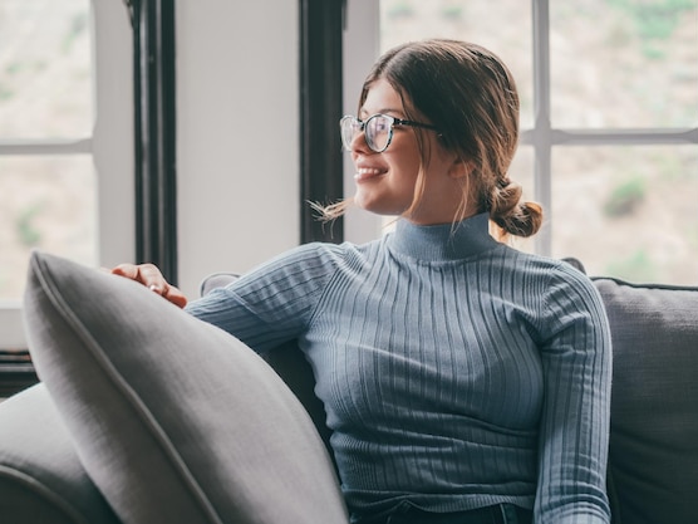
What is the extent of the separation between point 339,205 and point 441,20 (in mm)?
685

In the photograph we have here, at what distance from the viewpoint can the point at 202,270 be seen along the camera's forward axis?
1.93 m

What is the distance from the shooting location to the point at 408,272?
134 centimetres

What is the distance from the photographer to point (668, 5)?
2091 millimetres

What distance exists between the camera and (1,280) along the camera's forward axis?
2088 millimetres

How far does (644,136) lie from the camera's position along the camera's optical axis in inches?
81.0

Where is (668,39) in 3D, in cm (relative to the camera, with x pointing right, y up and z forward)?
(81, 57, 210)

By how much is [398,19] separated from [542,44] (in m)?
0.36

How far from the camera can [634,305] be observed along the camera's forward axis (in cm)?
142

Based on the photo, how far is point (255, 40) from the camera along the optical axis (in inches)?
75.7

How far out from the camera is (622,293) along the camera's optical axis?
145cm

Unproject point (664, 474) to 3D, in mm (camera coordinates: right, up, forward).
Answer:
(501, -337, 1309)

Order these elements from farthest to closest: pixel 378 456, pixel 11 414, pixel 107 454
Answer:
pixel 378 456 > pixel 11 414 > pixel 107 454

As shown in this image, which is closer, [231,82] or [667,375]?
[667,375]

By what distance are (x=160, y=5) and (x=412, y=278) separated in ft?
3.23

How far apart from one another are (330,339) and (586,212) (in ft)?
3.62

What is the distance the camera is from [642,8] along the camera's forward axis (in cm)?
210

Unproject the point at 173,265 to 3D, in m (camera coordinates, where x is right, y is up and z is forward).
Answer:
(-0.41, -0.01, 1.91)

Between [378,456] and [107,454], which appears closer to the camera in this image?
[107,454]

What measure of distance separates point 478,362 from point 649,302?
40cm

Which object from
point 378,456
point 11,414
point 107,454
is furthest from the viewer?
point 378,456

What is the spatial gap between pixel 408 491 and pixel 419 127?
56 centimetres

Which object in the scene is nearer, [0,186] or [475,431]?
[475,431]
